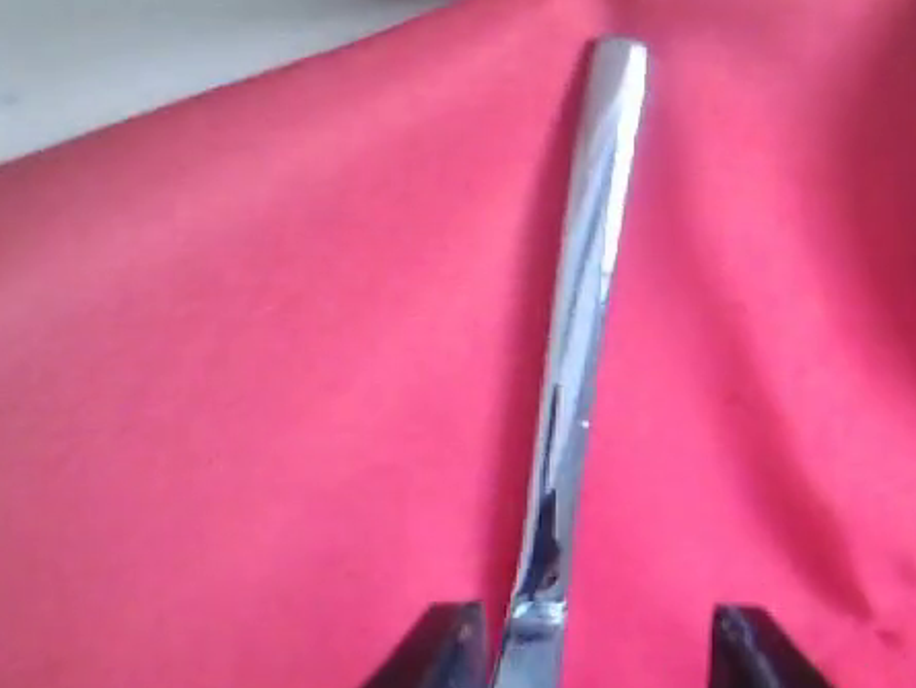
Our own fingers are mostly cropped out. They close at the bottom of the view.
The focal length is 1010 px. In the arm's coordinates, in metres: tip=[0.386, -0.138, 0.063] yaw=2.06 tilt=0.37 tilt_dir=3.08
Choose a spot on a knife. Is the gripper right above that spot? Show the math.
Knife: at (571, 353)
Going straight down, the gripper lands at: (524, 549)
Offset right in the image ~ 0.010 m
Offset up in the image ~ 0.039 m
Image right, in the arm's axes = (cos(yaw), sin(yaw)) = (cos(2.06), sin(2.06)) = (-0.470, 0.883)
Image up, in the arm's axes = (-sin(yaw), cos(yaw)) = (-0.883, -0.470)
Move = offset right * image right + offset up * image up = 0.010 * (-0.470, 0.883) + 0.039 * (-0.883, -0.470) = (-0.039, -0.009) m
New position = tip + move = (0.386, -0.138) + (-0.039, -0.009) = (0.347, -0.147) m
Length of the move = sqrt((-0.039)**2 + (-0.009)**2) = 0.040 m
Lined up (within 0.02 m)? 0.040 >= 0.02, so no
